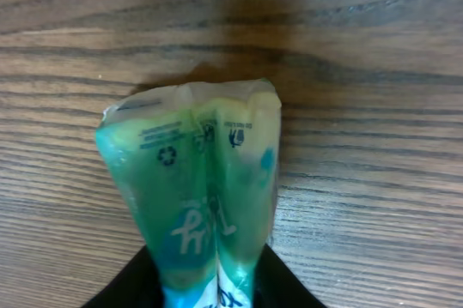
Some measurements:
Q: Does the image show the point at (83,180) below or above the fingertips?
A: Above.
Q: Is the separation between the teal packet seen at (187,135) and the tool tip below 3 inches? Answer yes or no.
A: Yes.
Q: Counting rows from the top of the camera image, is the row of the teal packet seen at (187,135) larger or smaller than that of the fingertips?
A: Smaller.
